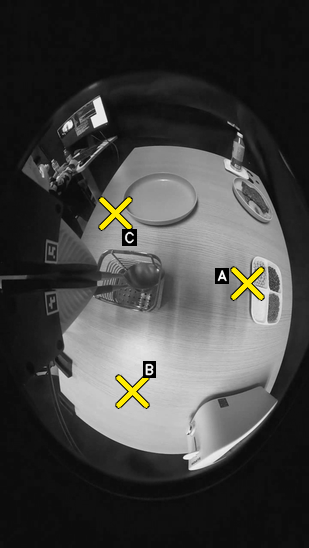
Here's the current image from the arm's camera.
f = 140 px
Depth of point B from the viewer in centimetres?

Roughly 21.7 cm

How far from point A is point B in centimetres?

Roughly 36.1 cm

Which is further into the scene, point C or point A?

Point C

